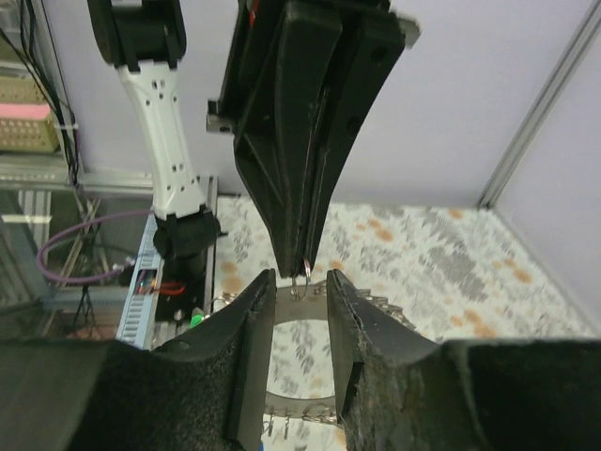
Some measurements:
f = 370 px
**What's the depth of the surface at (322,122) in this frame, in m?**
0.167 m.

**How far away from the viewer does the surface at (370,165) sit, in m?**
0.891 m.

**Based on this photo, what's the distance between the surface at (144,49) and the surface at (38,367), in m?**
0.471 m.

